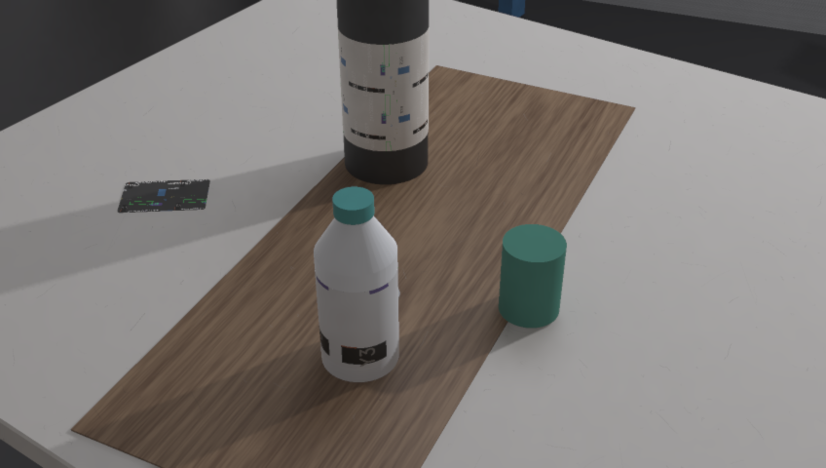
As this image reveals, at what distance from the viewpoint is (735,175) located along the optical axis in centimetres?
101.8

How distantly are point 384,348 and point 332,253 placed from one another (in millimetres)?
97

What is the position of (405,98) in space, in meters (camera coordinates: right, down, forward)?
(-0.007, -0.130, 0.950)

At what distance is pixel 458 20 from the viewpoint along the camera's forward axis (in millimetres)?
1329

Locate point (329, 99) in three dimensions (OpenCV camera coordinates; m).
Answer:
(-0.098, -0.157, 1.151)

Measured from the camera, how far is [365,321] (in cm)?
73.8

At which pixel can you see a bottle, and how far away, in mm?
(356,291), 720 mm

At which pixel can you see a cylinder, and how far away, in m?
[532,275], 0.793 m

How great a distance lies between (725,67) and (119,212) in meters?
2.52

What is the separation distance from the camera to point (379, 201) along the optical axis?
0.98 metres

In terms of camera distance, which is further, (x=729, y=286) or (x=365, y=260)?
(x=729, y=286)

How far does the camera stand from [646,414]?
749mm

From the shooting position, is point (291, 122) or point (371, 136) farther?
point (291, 122)

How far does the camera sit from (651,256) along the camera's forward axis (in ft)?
2.98

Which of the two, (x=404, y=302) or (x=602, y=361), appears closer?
(x=602, y=361)

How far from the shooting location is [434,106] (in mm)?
1133

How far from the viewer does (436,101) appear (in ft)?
3.75

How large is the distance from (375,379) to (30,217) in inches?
16.16

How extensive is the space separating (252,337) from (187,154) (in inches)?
12.28
